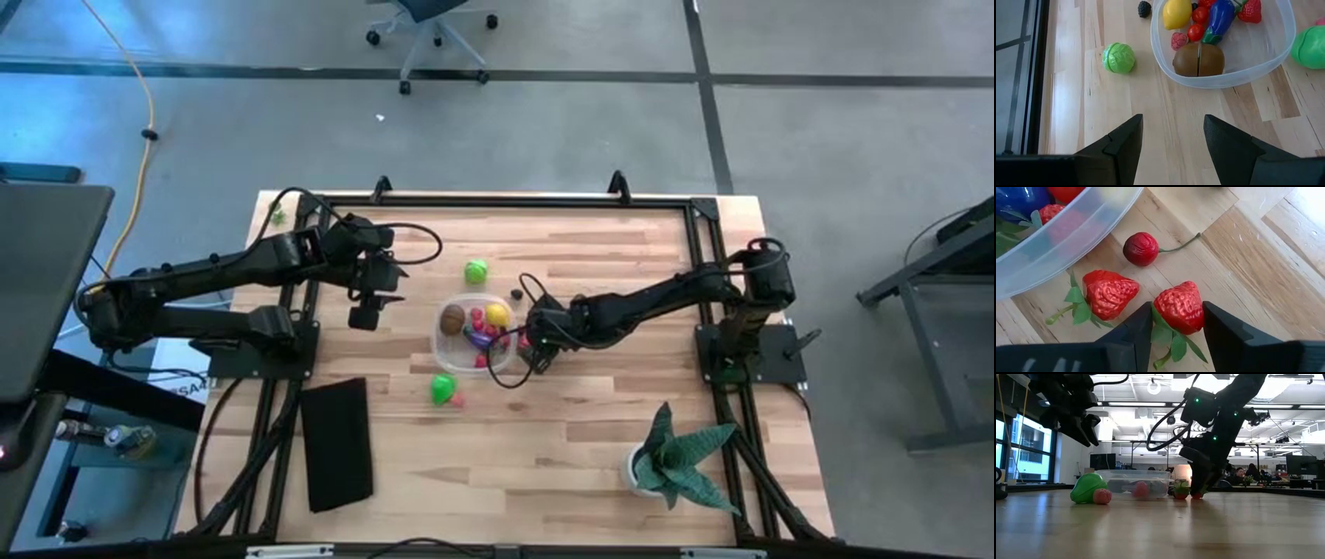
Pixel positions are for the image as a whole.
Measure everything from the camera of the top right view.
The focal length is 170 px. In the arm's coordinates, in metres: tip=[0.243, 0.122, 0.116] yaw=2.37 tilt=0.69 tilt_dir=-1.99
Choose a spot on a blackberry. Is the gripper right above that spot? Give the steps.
Blackberry: pixel (1144, 8)
Spot straight below the gripper: (1196, 134)
Offset right in the picture ≈ -0.075 m
Offset up in the picture ≈ 0.220 m
Picture right, in the arm's axes = (cos(yaw), sin(yaw)) = (cos(2.37), sin(2.37)) = (-0.717, 0.697)
Picture up, in the arm's axes = (-sin(yaw), cos(yaw)) = (-0.697, -0.717)
Move = offset right × picture right + offset up × picture up = -0.075 × (-0.717, 0.697) + 0.220 × (-0.697, -0.717) = (-0.100, -0.210) m
New position = tip + move = (0.243, 0.122) + (-0.100, -0.210) = (0.143, -0.088) m
Length of the move = √((-0.100)² + (-0.210)²) = 0.233 m
Lined up (within 0.02 m)? 0.233 ≥ 0.02, so no
